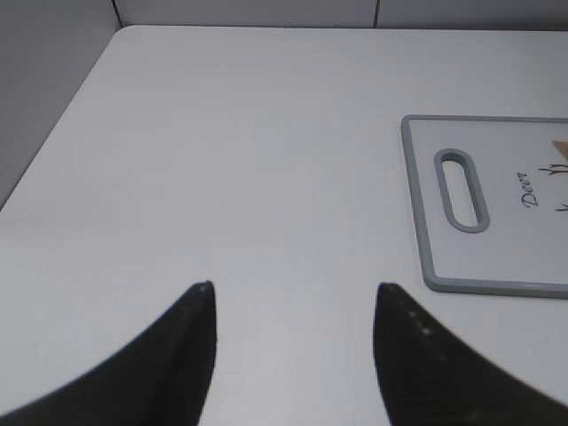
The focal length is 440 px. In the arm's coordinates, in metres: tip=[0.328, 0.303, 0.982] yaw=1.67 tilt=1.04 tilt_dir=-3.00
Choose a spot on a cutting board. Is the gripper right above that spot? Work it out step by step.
Cutting board: at (509, 248)
Where the gripper would land: below the image
Error right in the image: about 0.178 m
Error up in the image: about 0.158 m
Image right, in the arm's axes = (cos(yaw), sin(yaw)) = (cos(1.67), sin(1.67)) = (-0.099, 0.995)
Image up, in the arm's axes = (-sin(yaw), cos(yaw)) = (-0.995, -0.099)
Move = error right * image right + error up * image up = 0.178 * (-0.099, 0.995) + 0.158 * (-0.995, -0.099) = (-0.175, 0.161) m
Target = tip + move = (0.328, 0.303) + (-0.175, 0.161) = (0.153, 0.464) m
Length of the move = sqrt((-0.175)^2 + 0.161^2) = 0.238 m
Lined up (within 0.02 m)? 0.238 >= 0.02, so no
